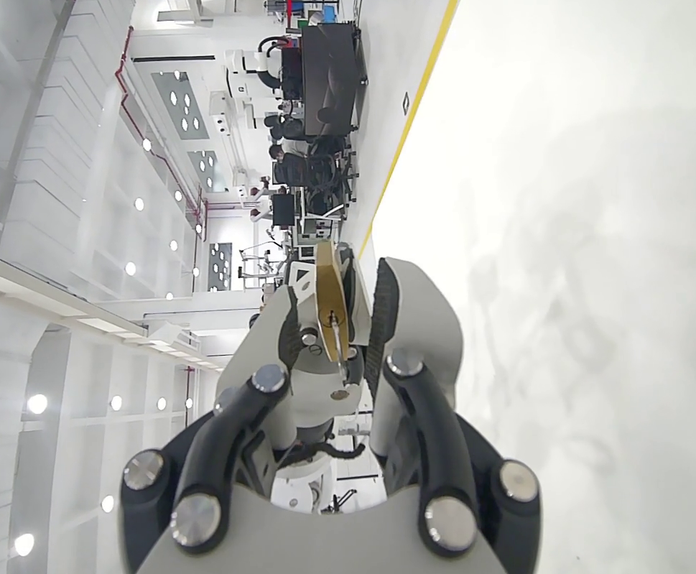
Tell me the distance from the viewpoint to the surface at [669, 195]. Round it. Approx. 16 centimeters
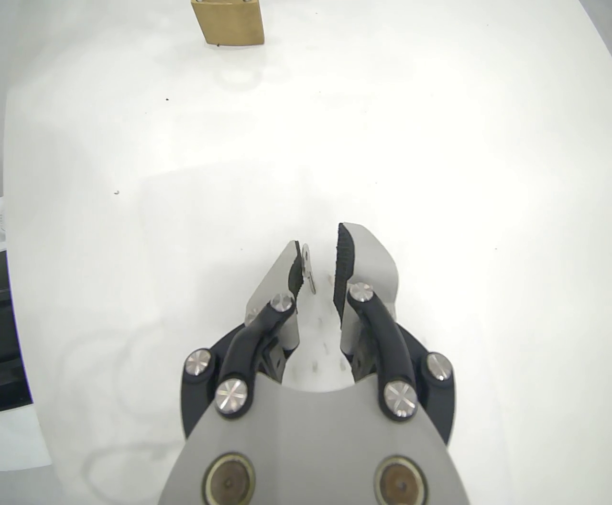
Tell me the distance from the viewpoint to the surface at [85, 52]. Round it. Approx. 16 centimeters
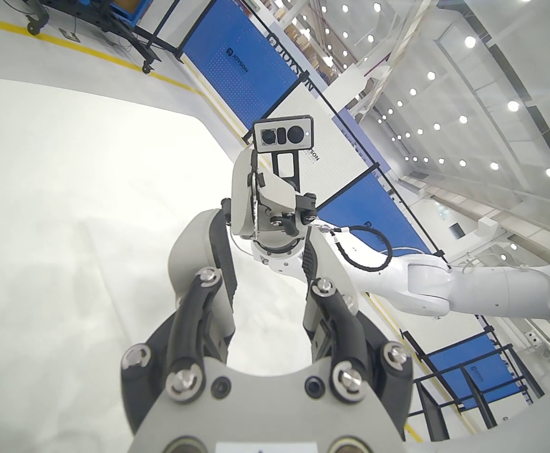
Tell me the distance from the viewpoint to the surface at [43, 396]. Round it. Approx. 15 centimeters
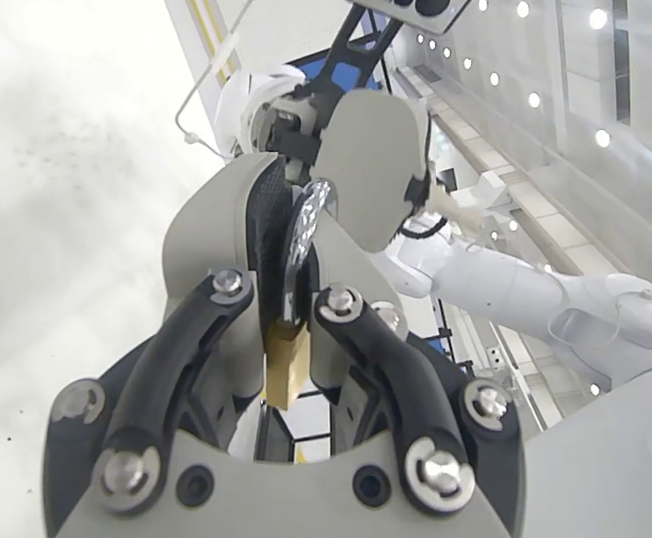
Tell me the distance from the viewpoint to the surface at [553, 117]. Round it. Approx. 551 centimeters
